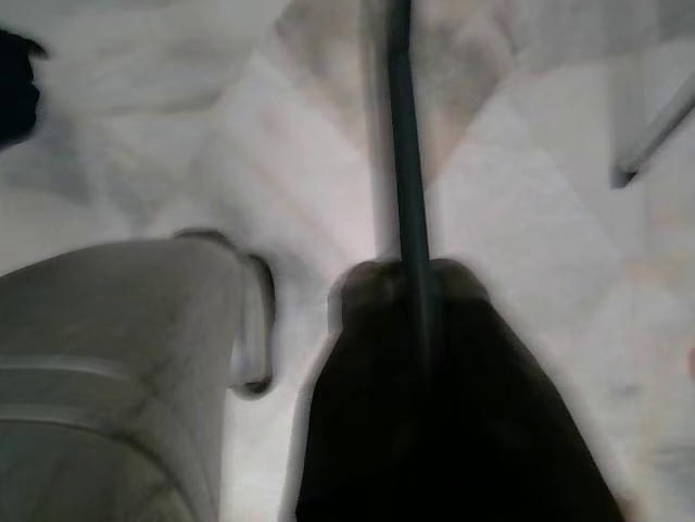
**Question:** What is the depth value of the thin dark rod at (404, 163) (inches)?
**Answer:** About 3.1 in

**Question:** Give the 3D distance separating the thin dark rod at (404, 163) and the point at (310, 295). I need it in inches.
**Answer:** About 21.2 in

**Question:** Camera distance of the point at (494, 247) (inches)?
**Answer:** About 25.0 in

